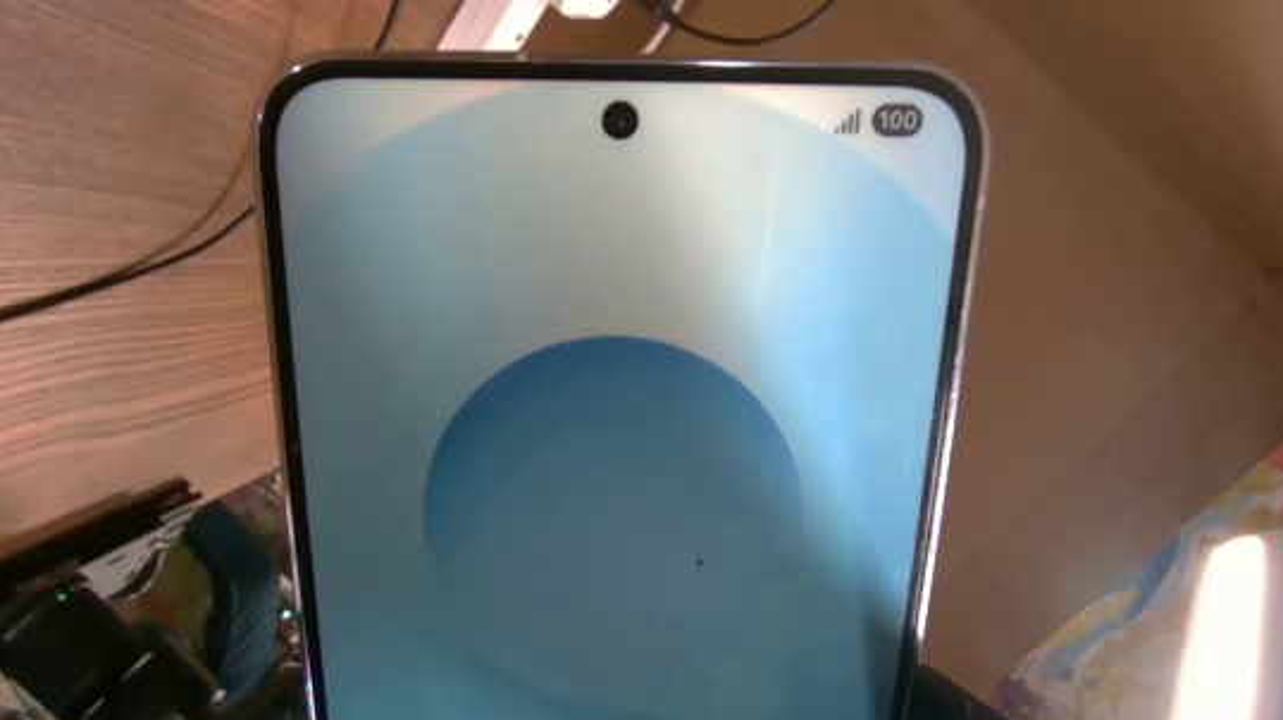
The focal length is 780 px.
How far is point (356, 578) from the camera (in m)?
0.09
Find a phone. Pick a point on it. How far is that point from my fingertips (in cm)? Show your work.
Where the fingertips would meet: at (601, 704), depth: about 9.5 cm
Phone: at (616, 261), depth: about 8.0 cm
Forward = object depth - fingertip depth = 8.0 - 9.5 = -1.5 cm
Right of the fingertips: about 0.2 cm
Down from the fingertips: about -5.1 cm
Distance = sqrt(forward^2 + right^2 + down^2) = sqrt((-1.5)^2 + 0.2^2 + (-5.1)^2) = 5.3 cm
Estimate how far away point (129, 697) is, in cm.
44.5
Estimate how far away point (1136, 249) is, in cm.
77.4
